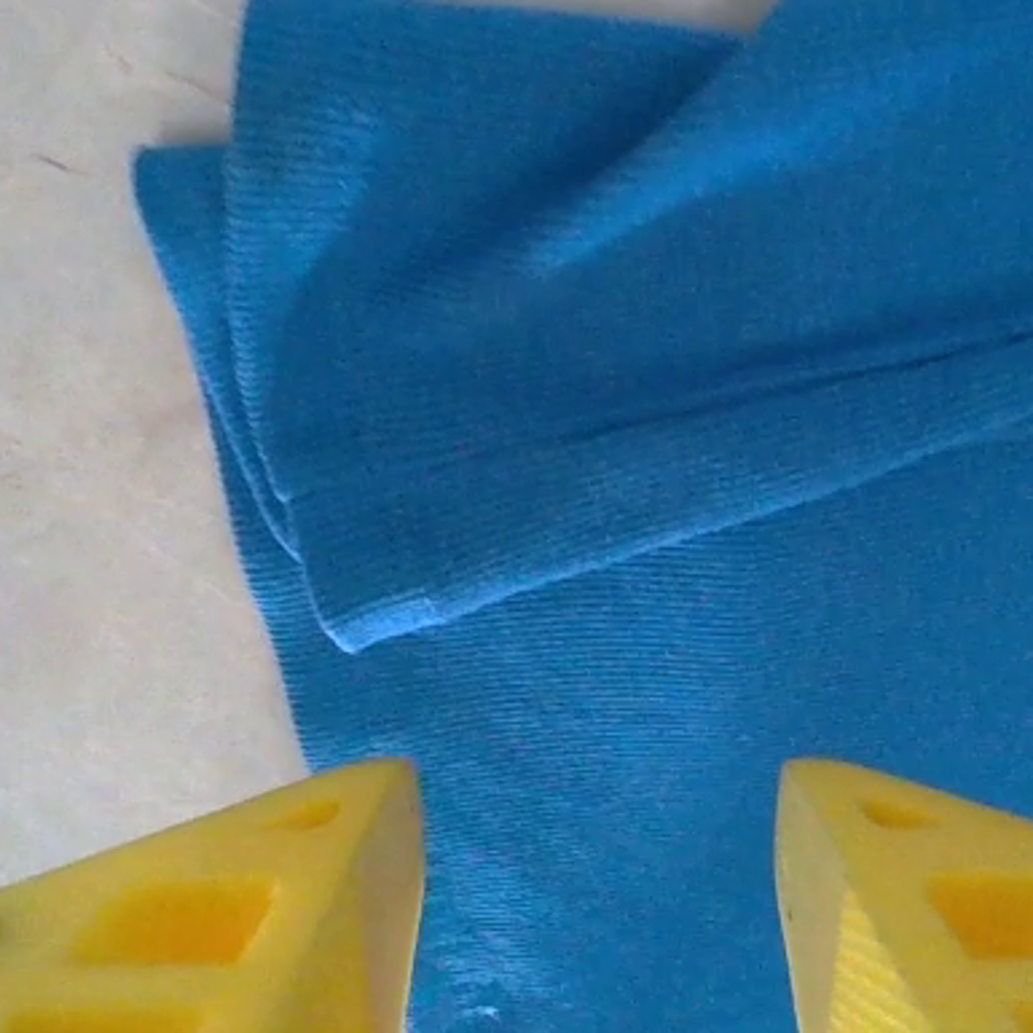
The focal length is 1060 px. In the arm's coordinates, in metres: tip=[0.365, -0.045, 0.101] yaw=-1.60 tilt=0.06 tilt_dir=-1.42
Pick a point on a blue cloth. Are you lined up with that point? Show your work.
Blue cloth: pixel (924, 379)
Spot straight below the gripper: (564, 423)
Error right in the image ≈ 0.056 m
Error up in the image ≈ 0.008 m
Image right, in the arm's axes = (cos(yaw), sin(yaw)) = (cos(-1.60), sin(-1.60)) = (-0.029, -1.000)
Image up, in the arm's axes = (-sin(yaw), cos(yaw)) = (1.000, -0.029)
Move = error right × image right + error up × image up = 0.056 × (-0.029, -1.000) + 0.008 × (1.000, -0.029) = (0.006, -0.056) m
New position = tip + move = (0.365, -0.045) + (0.006, -0.056) = (0.371, -0.101) m
Length of the move = √(0.006² + (-0.056)²) = 0.056 m
Lined up (within 0.02 m)? 0.056 ≥ 0.02, so no
